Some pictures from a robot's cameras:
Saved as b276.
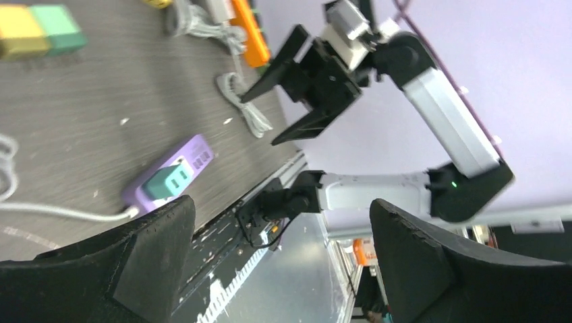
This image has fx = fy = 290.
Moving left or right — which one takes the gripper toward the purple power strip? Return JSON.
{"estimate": "left"}
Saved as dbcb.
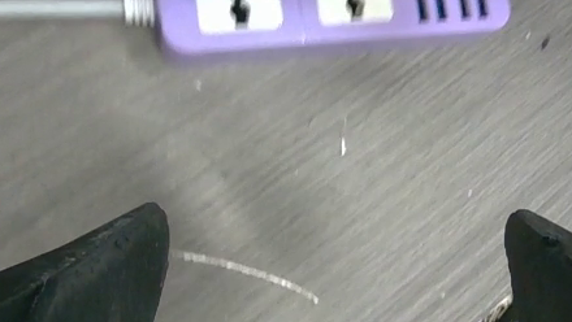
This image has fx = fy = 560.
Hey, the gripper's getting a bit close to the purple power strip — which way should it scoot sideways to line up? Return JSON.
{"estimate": "right"}
